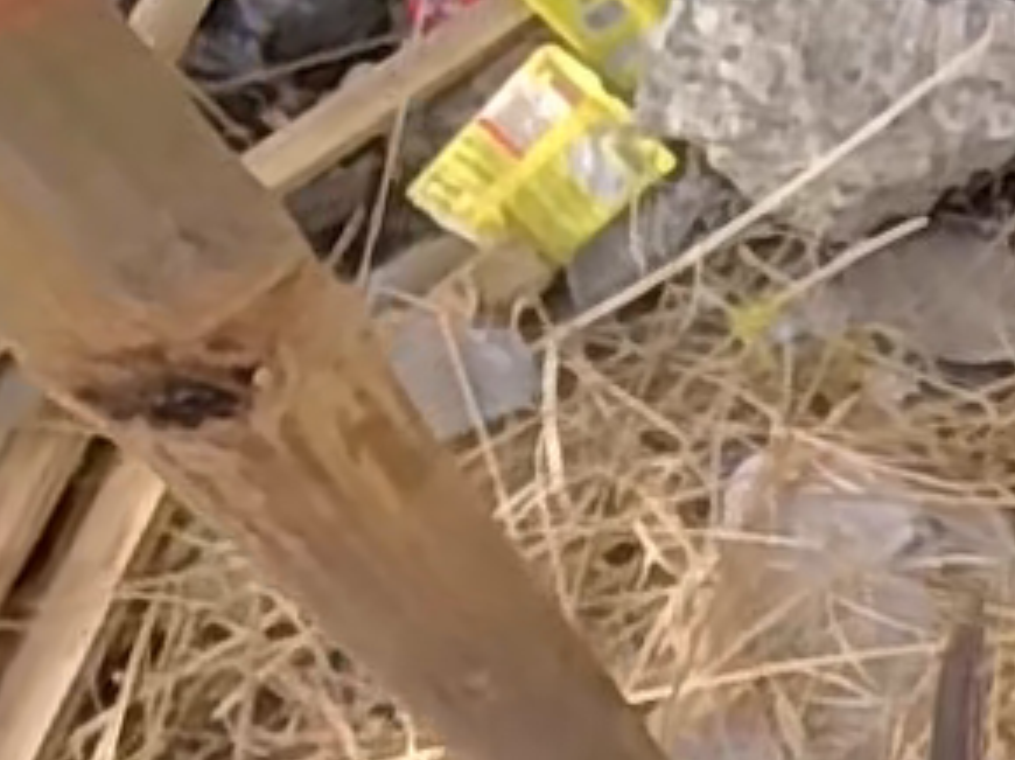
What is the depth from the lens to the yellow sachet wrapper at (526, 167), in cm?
118.2
